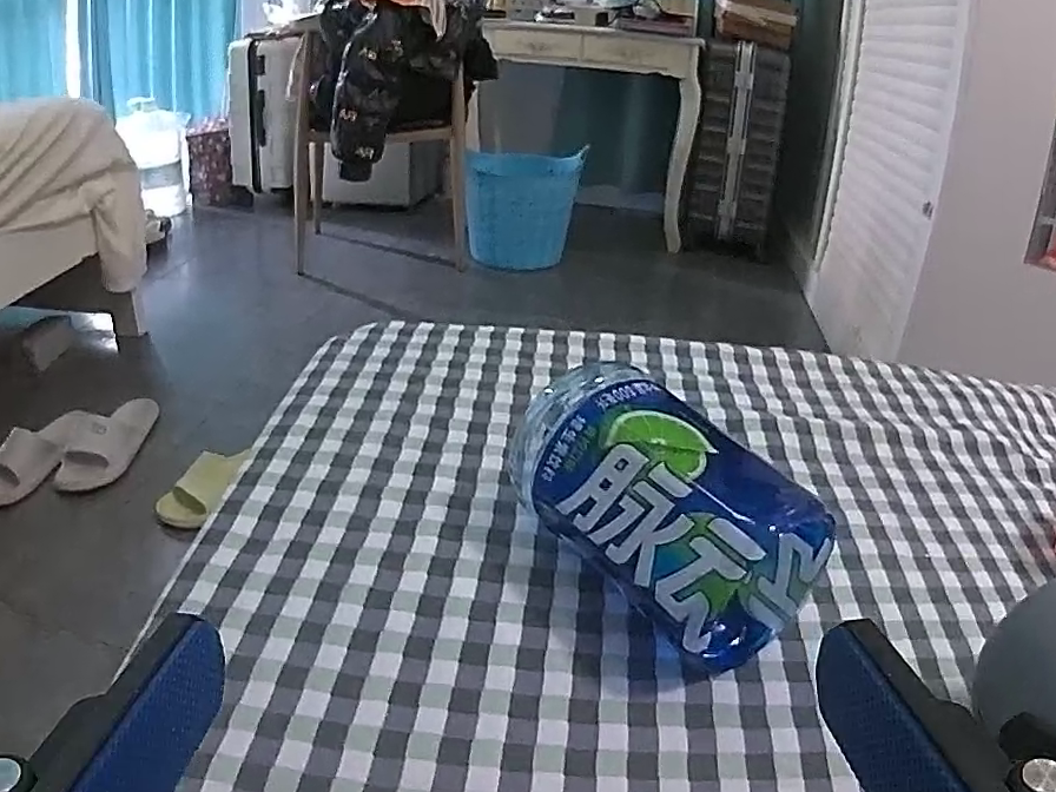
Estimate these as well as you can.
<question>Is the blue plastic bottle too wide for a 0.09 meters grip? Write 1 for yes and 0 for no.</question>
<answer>0</answer>
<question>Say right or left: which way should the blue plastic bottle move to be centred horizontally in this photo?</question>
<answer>Left</answer>
